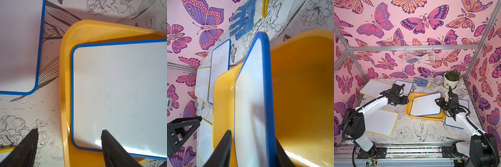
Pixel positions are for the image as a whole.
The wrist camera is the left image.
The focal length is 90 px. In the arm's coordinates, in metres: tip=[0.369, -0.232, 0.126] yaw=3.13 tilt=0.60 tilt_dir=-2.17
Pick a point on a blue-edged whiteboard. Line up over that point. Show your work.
Blue-edged whiteboard: at (143, 94)
Going straight down, the gripper lands at: (60, 120)
Error right in the image ~ 0.158 m
Error up in the image ~ 0.030 m
Image right, in the arm's axes = (cos(yaw), sin(yaw)) = (cos(3.13), sin(3.13)) = (-1.000, 0.012)
Image up, in the arm's axes = (-sin(yaw), cos(yaw)) = (-0.012, -1.000)
Move = error right * image right + error up * image up = 0.158 * (-1.000, 0.012) + 0.030 * (-0.012, -1.000) = (-0.158, -0.028) m
Target = tip + move = (0.369, -0.232) + (-0.158, -0.028) = (0.211, -0.260) m
Distance to move = sqrt((-0.158)**2 + (-0.028)**2) = 0.160 m
Already lined up (within 0.02 m)? 0.160 >= 0.02, so no
